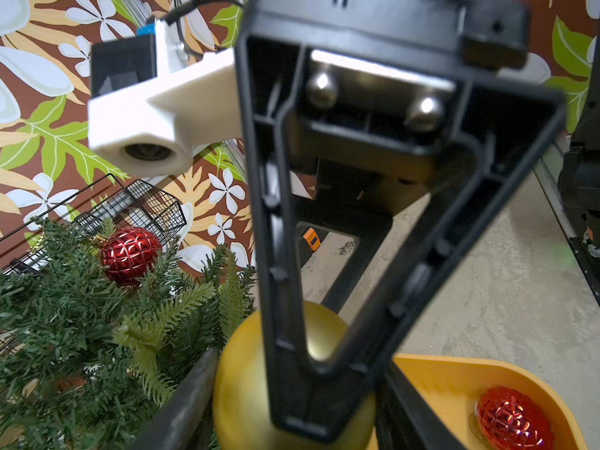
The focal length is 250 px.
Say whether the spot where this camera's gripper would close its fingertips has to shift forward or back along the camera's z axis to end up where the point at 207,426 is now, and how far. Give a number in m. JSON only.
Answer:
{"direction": "back", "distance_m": 0.031}

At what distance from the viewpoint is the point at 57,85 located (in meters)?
0.526

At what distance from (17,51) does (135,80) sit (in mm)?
688

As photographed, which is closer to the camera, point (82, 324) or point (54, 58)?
point (82, 324)

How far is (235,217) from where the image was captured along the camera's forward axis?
2.776 feet

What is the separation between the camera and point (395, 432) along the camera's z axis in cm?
6.1

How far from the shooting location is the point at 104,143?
0.095m

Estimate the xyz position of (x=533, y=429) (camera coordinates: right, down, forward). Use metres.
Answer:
(0.202, 0.165, 0.222)

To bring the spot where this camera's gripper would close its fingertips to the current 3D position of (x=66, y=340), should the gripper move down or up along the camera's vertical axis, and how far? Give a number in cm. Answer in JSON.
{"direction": "down", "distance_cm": 3.2}

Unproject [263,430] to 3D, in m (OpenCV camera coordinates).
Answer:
(-0.009, 0.048, 0.064)

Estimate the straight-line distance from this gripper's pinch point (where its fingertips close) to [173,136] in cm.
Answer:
9.7

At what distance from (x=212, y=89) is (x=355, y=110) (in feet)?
0.227

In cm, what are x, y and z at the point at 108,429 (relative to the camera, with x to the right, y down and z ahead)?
(-12.3, 12.3, 16.0)

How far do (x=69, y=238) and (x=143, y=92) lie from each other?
195 millimetres

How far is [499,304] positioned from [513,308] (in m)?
0.015

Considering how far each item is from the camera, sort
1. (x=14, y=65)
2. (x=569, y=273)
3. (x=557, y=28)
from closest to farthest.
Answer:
1. (x=569, y=273)
2. (x=557, y=28)
3. (x=14, y=65)

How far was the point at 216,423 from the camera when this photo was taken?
6.8 centimetres

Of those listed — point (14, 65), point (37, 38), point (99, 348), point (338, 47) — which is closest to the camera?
point (338, 47)

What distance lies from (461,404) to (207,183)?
753 mm

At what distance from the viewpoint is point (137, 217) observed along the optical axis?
596mm

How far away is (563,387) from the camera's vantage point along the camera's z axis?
268 millimetres

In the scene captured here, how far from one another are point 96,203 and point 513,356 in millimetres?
767

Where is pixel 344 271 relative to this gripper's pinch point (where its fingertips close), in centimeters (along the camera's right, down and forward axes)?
(2.4, -2.7, 3.6)

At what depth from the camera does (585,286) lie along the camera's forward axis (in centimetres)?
32.2

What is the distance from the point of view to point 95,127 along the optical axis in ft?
0.310

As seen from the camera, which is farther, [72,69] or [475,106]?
[72,69]

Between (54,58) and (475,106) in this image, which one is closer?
(475,106)
